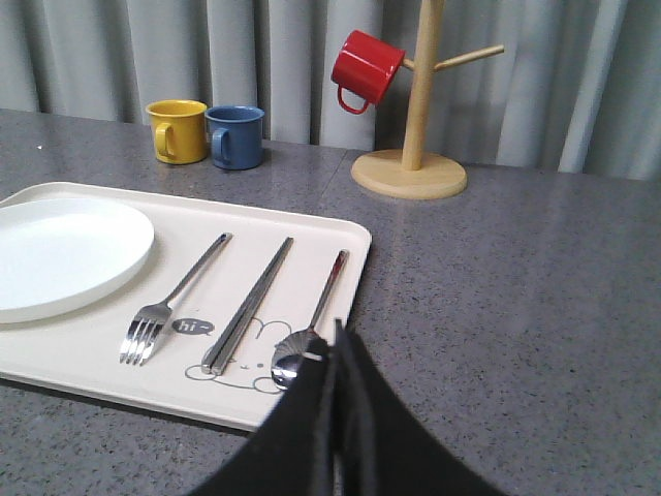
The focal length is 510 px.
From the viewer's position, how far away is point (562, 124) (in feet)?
2.268

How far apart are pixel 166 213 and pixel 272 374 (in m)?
0.267

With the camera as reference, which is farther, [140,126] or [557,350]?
[140,126]

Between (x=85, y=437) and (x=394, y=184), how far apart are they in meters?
0.421

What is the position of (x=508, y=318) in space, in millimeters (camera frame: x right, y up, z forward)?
(144, -66, 407)

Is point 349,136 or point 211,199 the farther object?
point 349,136

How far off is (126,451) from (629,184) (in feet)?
2.182

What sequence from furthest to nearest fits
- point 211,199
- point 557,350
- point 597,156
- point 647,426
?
1. point 597,156
2. point 211,199
3. point 557,350
4. point 647,426

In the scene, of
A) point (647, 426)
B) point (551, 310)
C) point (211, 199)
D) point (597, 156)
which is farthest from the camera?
point (597, 156)

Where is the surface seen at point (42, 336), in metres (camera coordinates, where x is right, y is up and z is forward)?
(-0.201, -0.071, 0.362)

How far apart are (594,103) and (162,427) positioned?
2.061ft

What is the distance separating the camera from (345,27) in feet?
2.229

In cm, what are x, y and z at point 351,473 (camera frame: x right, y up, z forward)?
(0.3, -3.3, 7.2)

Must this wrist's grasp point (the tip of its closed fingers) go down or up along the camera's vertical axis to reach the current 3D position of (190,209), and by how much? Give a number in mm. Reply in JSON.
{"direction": "up", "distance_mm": 60}

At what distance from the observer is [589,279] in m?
0.463

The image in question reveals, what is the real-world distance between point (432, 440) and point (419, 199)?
539mm

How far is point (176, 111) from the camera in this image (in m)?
0.686

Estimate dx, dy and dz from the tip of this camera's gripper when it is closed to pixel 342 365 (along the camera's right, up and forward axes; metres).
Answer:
(0.000, 0.007, -0.019)

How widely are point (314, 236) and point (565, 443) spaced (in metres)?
0.282

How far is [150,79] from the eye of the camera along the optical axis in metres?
0.772

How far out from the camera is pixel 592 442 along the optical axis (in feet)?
1.001

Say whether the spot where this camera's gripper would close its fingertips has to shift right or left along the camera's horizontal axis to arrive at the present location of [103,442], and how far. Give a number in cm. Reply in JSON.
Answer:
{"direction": "left", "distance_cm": 13.0}

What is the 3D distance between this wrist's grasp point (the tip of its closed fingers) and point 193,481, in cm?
19.9

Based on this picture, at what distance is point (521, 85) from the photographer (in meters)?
0.665

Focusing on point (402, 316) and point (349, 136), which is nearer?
point (402, 316)

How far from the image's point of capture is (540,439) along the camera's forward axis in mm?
306

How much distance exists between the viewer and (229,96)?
758mm
